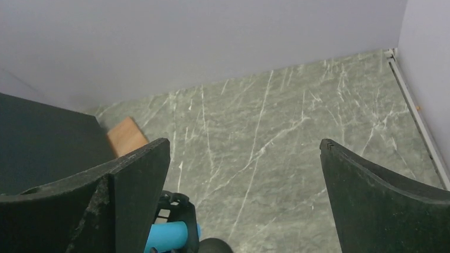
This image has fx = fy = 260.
(1) If the gripper were to line up with the blue handle, would it shift left or right?
Solution: Left.
